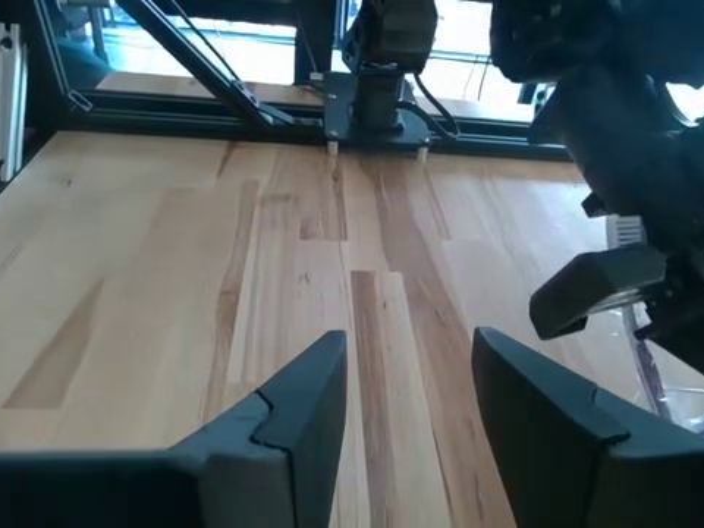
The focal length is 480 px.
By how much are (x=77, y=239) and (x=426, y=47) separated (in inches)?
14.89

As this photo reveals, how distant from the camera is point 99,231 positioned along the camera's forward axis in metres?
0.412

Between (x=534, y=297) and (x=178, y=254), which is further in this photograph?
(x=178, y=254)

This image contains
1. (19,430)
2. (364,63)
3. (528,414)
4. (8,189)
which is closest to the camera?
(528,414)

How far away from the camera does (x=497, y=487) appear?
271mm

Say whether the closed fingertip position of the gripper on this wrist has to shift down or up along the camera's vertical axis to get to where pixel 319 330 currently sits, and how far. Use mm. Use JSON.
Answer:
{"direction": "down", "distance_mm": 31}

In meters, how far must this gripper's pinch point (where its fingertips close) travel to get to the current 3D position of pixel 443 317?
0.270

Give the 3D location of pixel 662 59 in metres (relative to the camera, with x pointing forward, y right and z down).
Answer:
(0.204, 0.139, -0.092)

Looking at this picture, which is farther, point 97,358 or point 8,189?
point 8,189

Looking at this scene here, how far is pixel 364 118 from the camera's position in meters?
0.555

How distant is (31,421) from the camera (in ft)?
0.917

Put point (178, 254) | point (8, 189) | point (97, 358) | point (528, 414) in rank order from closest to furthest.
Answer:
point (528, 414)
point (97, 358)
point (178, 254)
point (8, 189)

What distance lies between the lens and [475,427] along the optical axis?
0.301m

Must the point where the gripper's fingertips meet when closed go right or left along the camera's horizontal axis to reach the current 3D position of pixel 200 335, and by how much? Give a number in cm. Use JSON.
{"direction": "left", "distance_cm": 12.2}

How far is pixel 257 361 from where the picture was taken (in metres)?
0.326

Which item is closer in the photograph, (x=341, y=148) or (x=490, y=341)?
(x=490, y=341)

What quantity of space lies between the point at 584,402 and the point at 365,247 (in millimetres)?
364

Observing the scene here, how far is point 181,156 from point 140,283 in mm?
199

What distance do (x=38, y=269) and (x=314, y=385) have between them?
0.379m

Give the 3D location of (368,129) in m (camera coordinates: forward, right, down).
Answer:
(0.552, 0.020, -0.157)

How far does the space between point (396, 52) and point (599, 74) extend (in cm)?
29.3

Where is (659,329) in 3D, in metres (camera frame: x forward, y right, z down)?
(0.206, 0.138, 0.029)

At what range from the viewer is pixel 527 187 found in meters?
0.536

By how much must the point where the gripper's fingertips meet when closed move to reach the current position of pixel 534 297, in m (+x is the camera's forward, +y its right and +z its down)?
(0.098, 0.066, -0.004)

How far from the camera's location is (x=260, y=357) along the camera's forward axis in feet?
1.080

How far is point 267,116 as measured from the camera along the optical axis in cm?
54.5

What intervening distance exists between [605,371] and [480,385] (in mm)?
299
